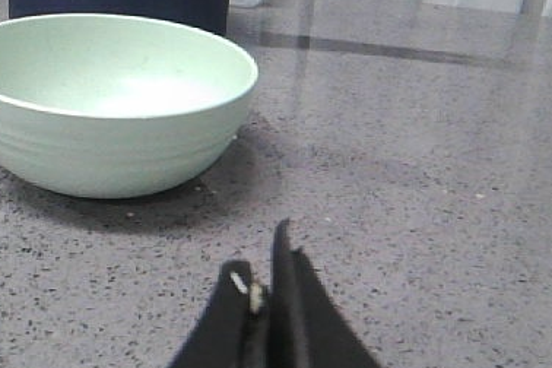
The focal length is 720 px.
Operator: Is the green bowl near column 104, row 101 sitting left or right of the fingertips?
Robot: left
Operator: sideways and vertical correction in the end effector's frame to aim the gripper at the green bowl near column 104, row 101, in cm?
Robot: left: 8.5 centimetres, down: 5.6 centimetres
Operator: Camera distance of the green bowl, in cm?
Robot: 38.3 centimetres
